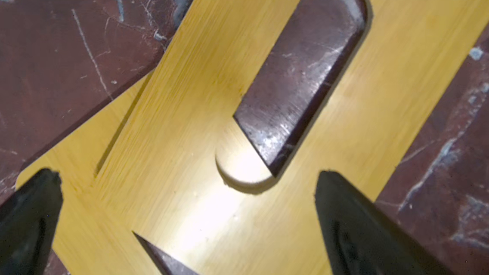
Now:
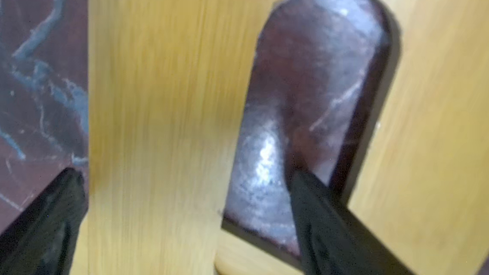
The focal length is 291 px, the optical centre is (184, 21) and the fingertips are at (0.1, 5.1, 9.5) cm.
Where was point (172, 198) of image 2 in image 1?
[216, 74]
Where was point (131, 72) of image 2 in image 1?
out of view
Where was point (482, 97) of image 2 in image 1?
[402, 70]
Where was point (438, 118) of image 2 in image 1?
[378, 76]
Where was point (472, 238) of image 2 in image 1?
[380, 171]
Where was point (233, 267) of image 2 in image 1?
[228, 156]
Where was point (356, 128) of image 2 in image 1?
[333, 74]
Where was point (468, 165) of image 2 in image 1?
[387, 112]
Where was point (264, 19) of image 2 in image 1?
out of view
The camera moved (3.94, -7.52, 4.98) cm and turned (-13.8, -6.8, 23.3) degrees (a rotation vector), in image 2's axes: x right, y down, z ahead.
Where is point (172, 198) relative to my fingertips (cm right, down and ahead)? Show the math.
In image 1: (216, 74)
Lens distortion: small
Without the rotation = (216, 74) rotated by (13.8, 6.8, -23.3) degrees = (255, -19)
Disparity in y = -19 - 198 = -217 px
Pixels from centre = -19 - 21 = -40 px
Depth = (focal length × move down - pixels from centre × move ahead) / disparity = (291 × (-7.52) - (-40) × 4.98) / (-217) = (-2188.32 - (-199.2)) / (-217) = -1989.12 / (-217) = 9.2 cm
Right of the camera ≈ -0.4 cm
Down from the camera ≈ 5.2 cm
Offset = (right, down, depth) - fingertips = (-0.4, 5.2, 9.2) - (0.1, 5.1, 9.5) = (-0.5, 0.1, -0.3) cm
Is that point where the fingertips would close? yes
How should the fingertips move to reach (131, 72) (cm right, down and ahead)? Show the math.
In image 1: out of view, so can't triangulate
Depth ≈ 8.6 cm
Right of the camera = (x - centre x) × depth / focal length = (131 - 184) × 8.6 / 291 = -1.6 cm
Down from the camera = (y - centre y) × depth / focal length = (72 - 21) × 8.6 / 291 = 1.5 cm
Offset = (right, down, depth) - fingertips = (-1.6, 1.5, 8.6) - (0.1, 5.1, 9.5) = (-1.7, -3.6, -0.9) cm
Is that point where the fingertips would close? no
